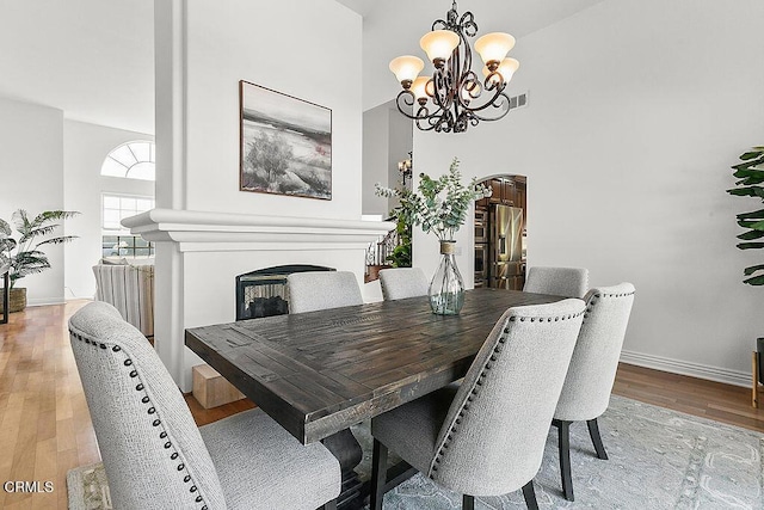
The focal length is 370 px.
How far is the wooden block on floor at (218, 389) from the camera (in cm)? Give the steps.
Edges: (192, 367), (233, 402)
Physical size: about 35.9 cm
Size in the image = sqrt((233 - 192)^2 + (402 - 367)^2) = 54 px
Distance = focal length * physical size / size in the image = 370 * 35.9 / 54 = 246.0 cm
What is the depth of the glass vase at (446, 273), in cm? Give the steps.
Edges: (446, 240), (446, 315)
Physical size: about 39.1 cm
Size in the image = 315 - 240 = 75 px
Distance = focal length * physical size / size in the image = 370 * 39.1 / 75 = 192.9 cm
